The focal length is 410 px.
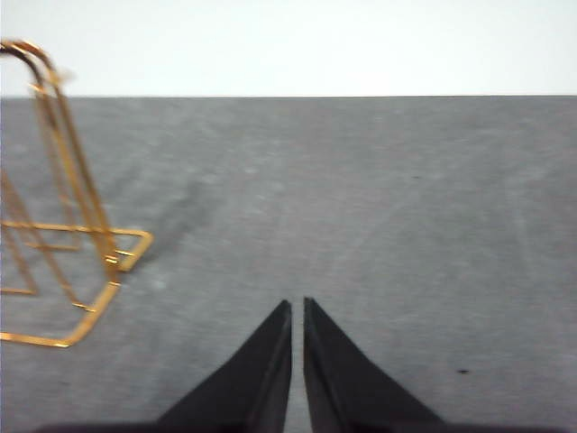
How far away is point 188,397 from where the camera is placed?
74 mm

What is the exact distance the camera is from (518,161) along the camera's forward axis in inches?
18.52

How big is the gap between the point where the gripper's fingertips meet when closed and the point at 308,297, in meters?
0.18

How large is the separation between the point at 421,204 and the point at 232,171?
0.21 metres

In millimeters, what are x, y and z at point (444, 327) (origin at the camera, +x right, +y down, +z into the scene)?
(99, 74, 272)

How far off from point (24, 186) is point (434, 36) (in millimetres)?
597

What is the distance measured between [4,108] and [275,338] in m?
0.81

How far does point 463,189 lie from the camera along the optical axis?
421mm

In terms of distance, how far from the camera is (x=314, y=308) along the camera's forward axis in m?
0.11

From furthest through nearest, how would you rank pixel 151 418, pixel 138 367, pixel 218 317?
pixel 218 317 → pixel 138 367 → pixel 151 418

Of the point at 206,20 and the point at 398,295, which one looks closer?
the point at 398,295

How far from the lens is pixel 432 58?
2.117 feet

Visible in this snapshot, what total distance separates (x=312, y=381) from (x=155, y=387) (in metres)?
0.17

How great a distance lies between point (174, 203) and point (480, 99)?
1.686ft

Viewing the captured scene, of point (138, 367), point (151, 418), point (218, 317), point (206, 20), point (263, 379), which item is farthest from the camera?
point (206, 20)

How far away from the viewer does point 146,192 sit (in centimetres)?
43.9

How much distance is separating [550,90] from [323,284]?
0.57 meters

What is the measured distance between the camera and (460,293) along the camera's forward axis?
0.30m

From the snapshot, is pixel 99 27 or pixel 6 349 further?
pixel 99 27

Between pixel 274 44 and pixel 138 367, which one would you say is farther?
pixel 274 44

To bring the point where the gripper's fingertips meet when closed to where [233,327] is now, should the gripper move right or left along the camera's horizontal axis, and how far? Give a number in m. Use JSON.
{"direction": "left", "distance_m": 0.044}

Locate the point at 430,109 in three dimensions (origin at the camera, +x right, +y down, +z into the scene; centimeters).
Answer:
(20.7, -16.2, 62.6)

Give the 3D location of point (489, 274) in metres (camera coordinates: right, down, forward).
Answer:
(0.148, 0.045, 0.312)

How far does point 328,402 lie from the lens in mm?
81

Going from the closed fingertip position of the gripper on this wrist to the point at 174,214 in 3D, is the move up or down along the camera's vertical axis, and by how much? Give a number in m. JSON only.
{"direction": "up", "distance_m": 0.031}

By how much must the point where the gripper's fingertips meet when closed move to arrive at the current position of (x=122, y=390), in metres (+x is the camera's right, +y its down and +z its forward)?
(-0.103, 0.073, 0.118)

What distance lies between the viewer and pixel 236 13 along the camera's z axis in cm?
64.3
